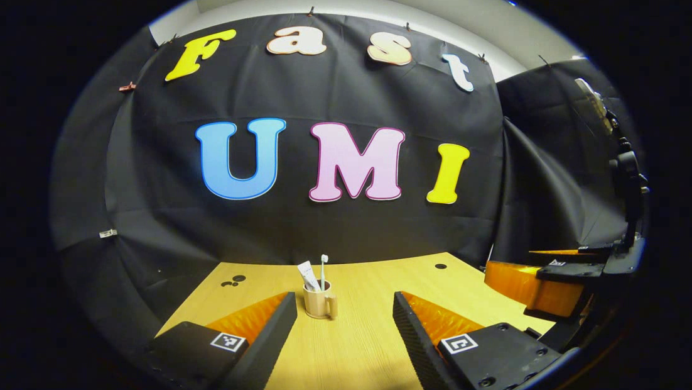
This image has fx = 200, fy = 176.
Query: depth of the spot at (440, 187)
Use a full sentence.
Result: Along the camera's viewing axis, the spot at (440, 187) is 0.806m out.
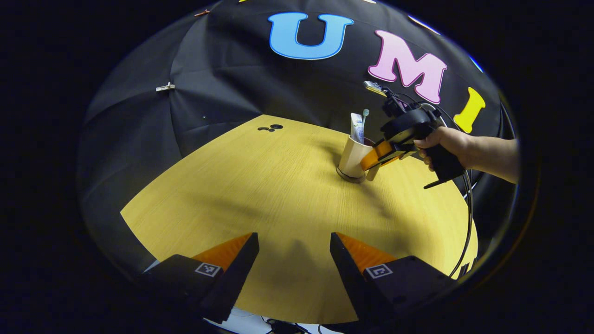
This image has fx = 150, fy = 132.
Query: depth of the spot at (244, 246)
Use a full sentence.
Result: Along the camera's viewing axis, the spot at (244, 246) is 0.111m out.
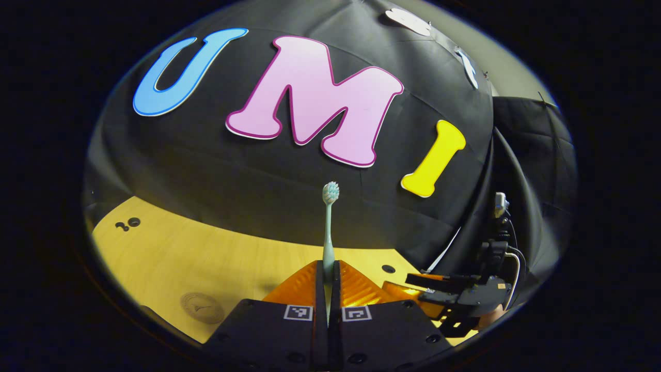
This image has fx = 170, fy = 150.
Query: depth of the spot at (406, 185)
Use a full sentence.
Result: Along the camera's viewing axis, the spot at (406, 185) is 0.472m out.
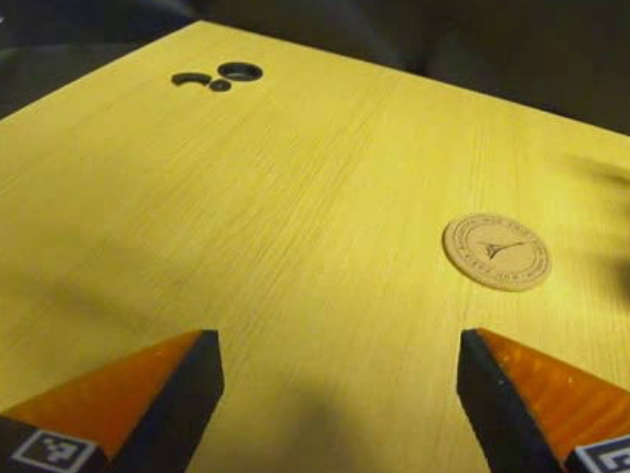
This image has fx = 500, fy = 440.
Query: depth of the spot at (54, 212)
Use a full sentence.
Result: Along the camera's viewing axis, the spot at (54, 212) is 0.313m out.
